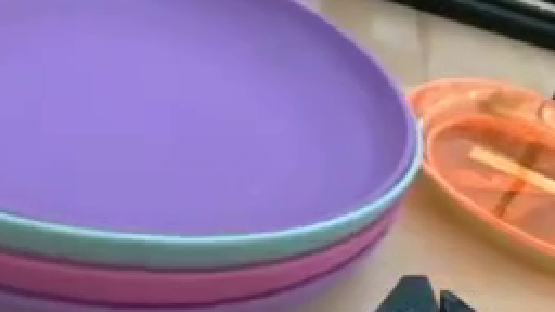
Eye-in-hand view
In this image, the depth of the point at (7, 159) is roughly 21.6 cm.
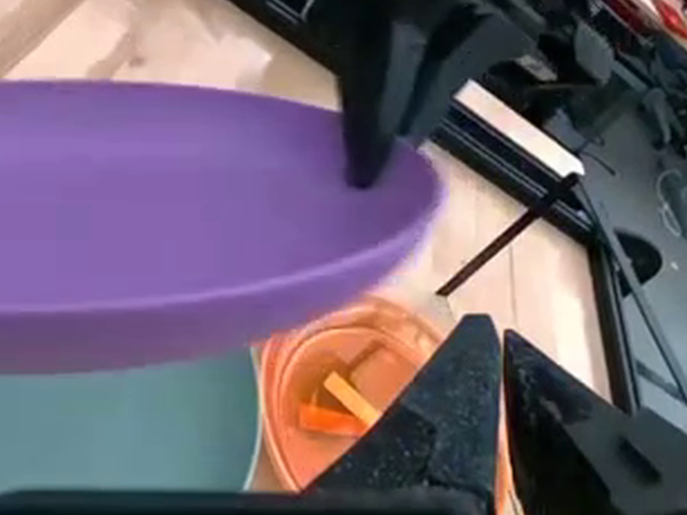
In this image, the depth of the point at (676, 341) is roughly 257.1 cm.
